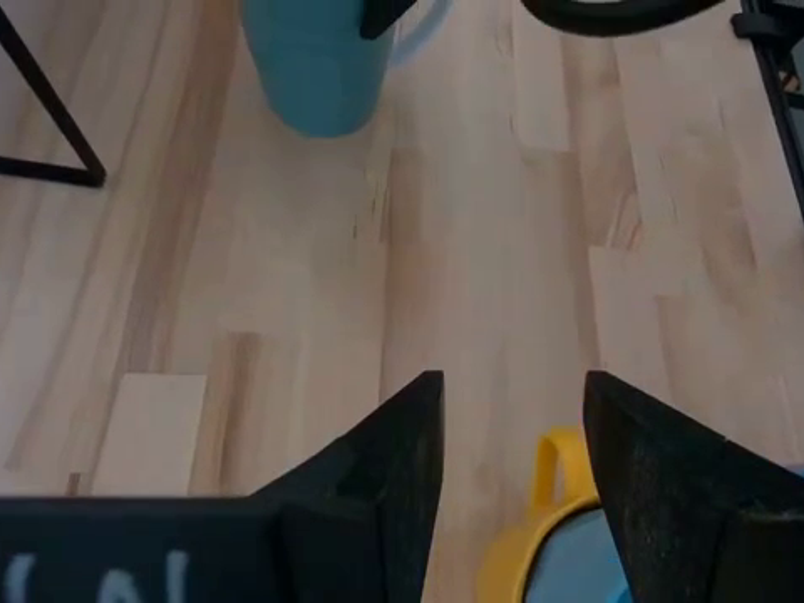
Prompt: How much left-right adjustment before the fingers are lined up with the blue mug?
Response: Left 9.2 cm

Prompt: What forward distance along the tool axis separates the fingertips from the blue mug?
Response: 21.8 cm

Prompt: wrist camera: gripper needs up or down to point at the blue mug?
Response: Up

